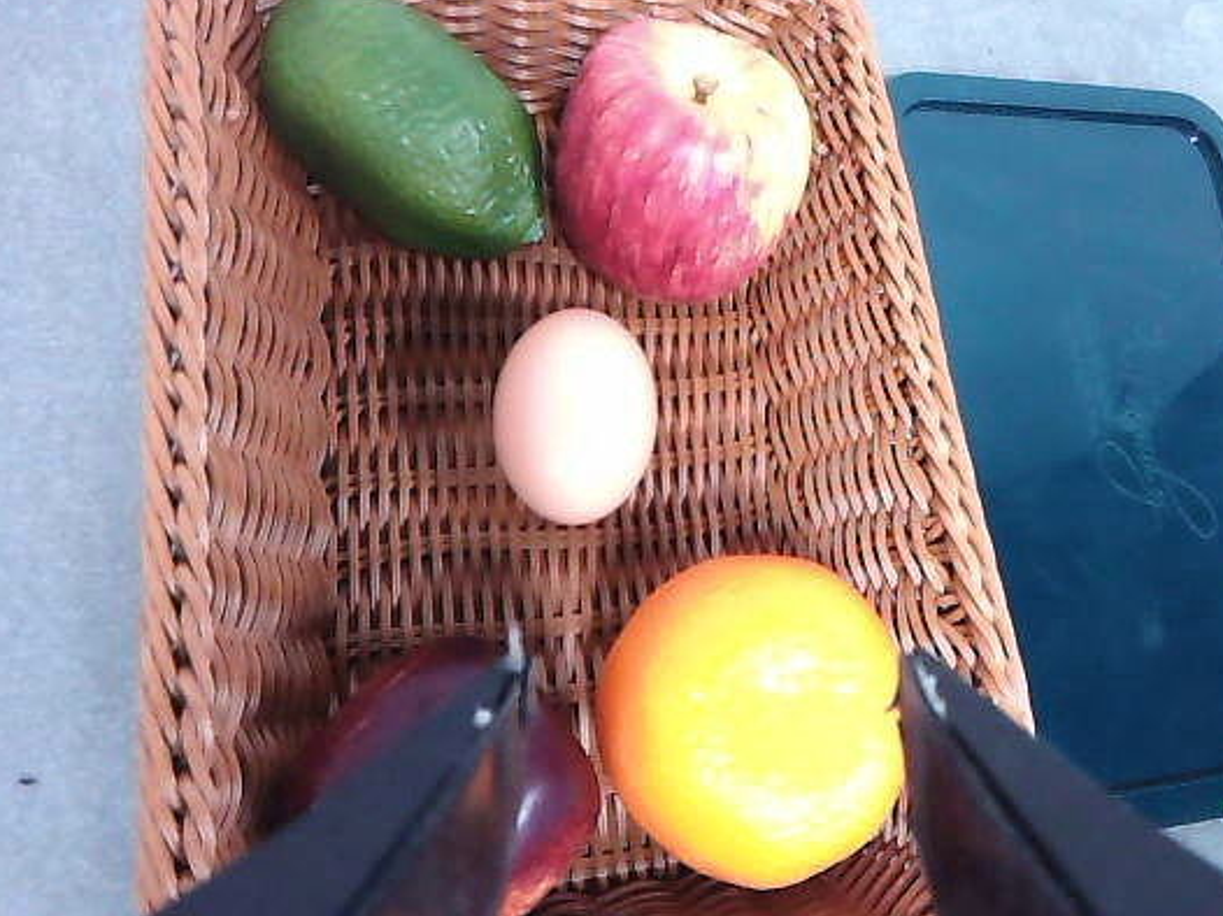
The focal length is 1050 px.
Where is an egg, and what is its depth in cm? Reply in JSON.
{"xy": [575, 412], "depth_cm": 27.0}
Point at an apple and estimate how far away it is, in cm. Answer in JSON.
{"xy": [682, 156], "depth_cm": 27.0}
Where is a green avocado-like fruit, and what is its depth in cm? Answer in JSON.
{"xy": [403, 124], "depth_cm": 26.9}
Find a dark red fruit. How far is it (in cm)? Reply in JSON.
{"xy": [561, 791], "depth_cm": 22.6}
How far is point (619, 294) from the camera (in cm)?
33.0
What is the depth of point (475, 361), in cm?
30.9
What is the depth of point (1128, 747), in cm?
34.0
